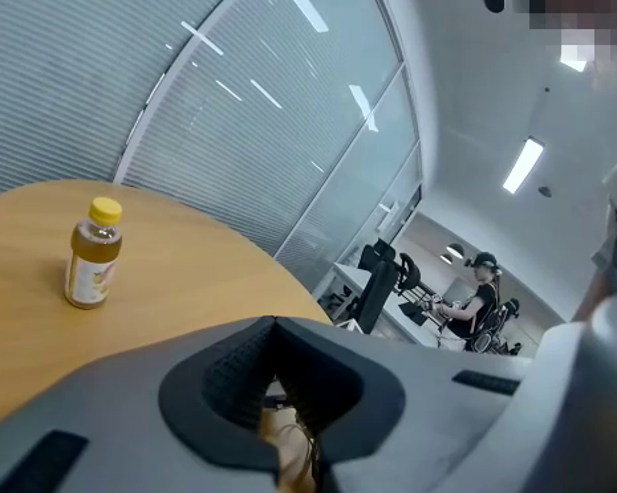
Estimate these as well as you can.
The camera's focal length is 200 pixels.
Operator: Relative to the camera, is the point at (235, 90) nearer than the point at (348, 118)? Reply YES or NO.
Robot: YES.
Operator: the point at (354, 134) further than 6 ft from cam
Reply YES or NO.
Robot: NO.
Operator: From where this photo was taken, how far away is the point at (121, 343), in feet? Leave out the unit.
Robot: 0.7
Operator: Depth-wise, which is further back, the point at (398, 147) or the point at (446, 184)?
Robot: point at (446, 184)
